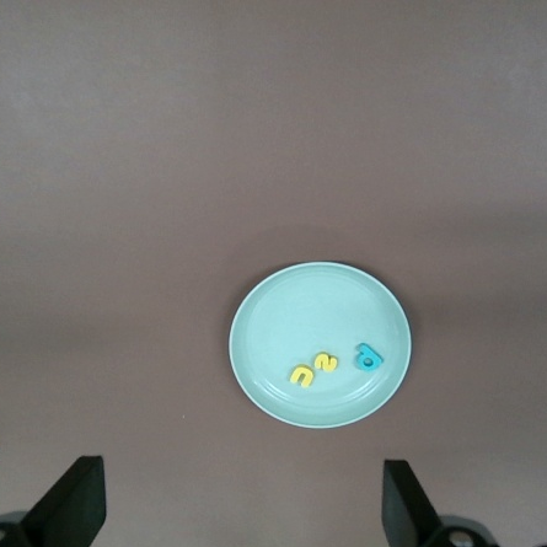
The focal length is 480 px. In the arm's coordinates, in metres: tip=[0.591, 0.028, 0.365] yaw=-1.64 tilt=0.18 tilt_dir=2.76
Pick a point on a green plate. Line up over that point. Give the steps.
Green plate: pixel (303, 315)
Spot straight below the gripper: (285, 255)
Error right in the picture ≈ 0.020 m
Error up in the picture ≈ -0.067 m
Picture right, in the arm's axes = (cos(yaw), sin(yaw)) = (cos(-1.64), sin(-1.64)) = (-0.069, -0.998)
Picture up, in the arm's axes = (-sin(yaw), cos(yaw)) = (0.998, -0.069)
Move = error right × picture right + error up × picture up = 0.020 × (-0.069, -0.998) + (-0.067) × (0.998, -0.069) = (-0.068, -0.015) m
New position = tip + move = (0.591, 0.028) + (-0.068, -0.015) = (0.523, 0.013) m
Distance to move = √((-0.068)² + (-0.015)²) = 0.070 m
Lined up before moving (within 0.02 m)? 0.070 ≥ 0.02, so no
